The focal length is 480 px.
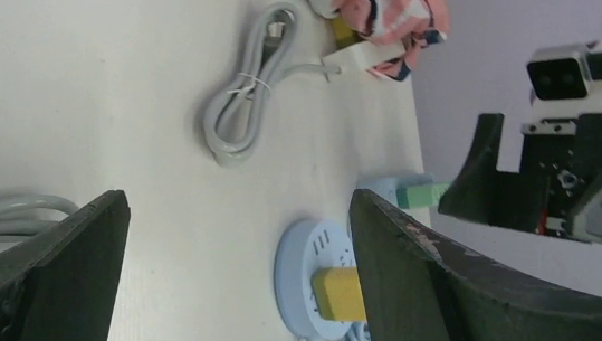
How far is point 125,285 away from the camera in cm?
29.5

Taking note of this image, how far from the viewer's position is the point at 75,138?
0.901ft

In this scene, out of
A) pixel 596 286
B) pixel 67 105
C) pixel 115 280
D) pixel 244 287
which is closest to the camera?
pixel 115 280

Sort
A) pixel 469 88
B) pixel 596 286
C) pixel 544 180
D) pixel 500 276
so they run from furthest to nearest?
pixel 469 88, pixel 596 286, pixel 544 180, pixel 500 276

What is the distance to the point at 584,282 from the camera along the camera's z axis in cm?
79.4

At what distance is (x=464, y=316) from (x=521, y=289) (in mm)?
10

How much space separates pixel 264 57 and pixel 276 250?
175mm

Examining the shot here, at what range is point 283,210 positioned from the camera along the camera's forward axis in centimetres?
45.7

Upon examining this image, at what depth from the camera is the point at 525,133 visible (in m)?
0.437

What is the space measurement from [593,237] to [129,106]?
311 mm

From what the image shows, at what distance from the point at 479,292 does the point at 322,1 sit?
500mm

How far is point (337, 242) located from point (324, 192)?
0.069 m

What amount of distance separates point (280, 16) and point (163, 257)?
240mm

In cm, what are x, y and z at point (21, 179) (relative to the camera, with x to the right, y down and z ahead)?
(-15.0, 0.5, 24.4)

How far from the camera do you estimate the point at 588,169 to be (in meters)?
0.391

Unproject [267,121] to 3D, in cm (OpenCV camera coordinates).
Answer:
(-3.3, -4.7, 45.4)

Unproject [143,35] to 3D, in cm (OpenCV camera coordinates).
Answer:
(-11.3, -9.7, 33.0)

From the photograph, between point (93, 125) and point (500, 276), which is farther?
point (93, 125)

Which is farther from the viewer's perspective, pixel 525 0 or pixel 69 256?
pixel 525 0

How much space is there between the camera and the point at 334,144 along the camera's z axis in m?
0.564

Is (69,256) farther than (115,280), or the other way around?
(115,280)

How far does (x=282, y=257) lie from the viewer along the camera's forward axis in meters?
0.432

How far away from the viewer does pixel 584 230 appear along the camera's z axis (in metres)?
0.324
